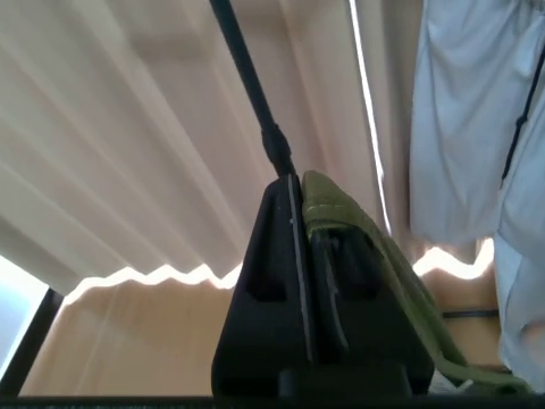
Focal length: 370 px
Depth of the spot at pixel (517, 251) from the viewer? [cm]

Close to 56.8cm.

What distance is there between the spot at pixel (512, 144) and the spot at pixel (127, 292)? [cm]

143.9cm

Tell me: the spot at pixel (160, 240) or the spot at pixel (154, 115), which is nearer the camera?

The spot at pixel (154, 115) is nearer.

